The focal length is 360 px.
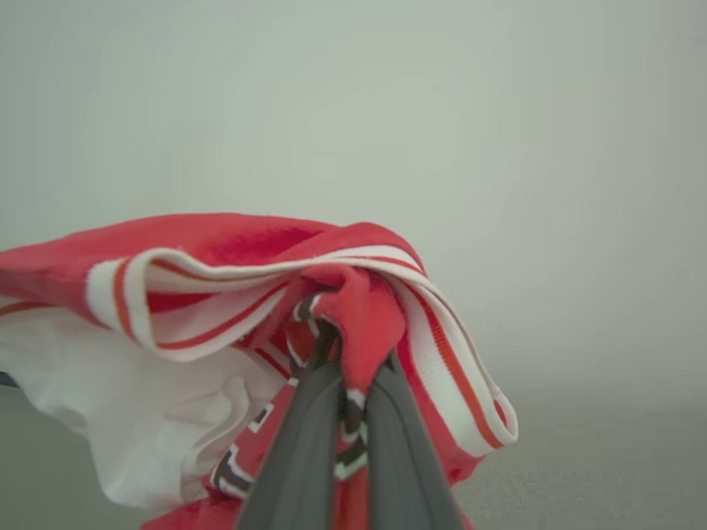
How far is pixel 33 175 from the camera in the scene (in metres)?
0.663

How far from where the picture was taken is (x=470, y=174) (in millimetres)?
591

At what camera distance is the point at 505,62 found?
0.543 meters

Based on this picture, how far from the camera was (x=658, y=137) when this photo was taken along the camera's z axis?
0.544 m

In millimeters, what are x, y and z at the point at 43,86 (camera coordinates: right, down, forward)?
(-532, -307, 617)

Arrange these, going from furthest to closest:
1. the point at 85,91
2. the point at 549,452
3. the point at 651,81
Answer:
the point at 85,91 > the point at 651,81 > the point at 549,452

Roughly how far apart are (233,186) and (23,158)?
1.330ft

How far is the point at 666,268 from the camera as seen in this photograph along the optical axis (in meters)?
0.597

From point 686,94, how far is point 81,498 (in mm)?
1198

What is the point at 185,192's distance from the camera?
64.7 centimetres

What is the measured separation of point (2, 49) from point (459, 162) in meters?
0.797

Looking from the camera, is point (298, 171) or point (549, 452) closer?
point (549, 452)

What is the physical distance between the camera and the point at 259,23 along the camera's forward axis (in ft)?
1.845

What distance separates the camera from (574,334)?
65.2 cm

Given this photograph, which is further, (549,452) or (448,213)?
(448,213)

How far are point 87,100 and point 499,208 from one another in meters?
0.722

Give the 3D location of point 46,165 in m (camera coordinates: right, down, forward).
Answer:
(-0.564, -0.183, 0.655)

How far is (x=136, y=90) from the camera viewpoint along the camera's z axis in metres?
0.607

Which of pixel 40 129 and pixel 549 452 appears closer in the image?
pixel 549 452

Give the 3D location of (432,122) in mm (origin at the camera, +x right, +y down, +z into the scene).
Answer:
(124, -224, 577)

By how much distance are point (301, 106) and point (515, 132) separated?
0.341 m

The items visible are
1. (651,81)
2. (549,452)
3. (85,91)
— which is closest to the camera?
(549,452)

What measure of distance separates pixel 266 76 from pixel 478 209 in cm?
40.3
